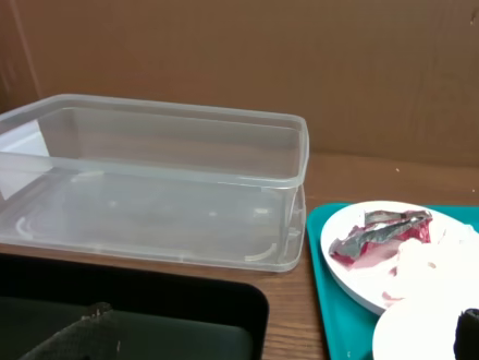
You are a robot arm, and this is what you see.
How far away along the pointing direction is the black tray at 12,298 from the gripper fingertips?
15.5 cm.
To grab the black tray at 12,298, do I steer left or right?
Left, no doubt.
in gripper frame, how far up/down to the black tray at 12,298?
It's 13.3 cm down.
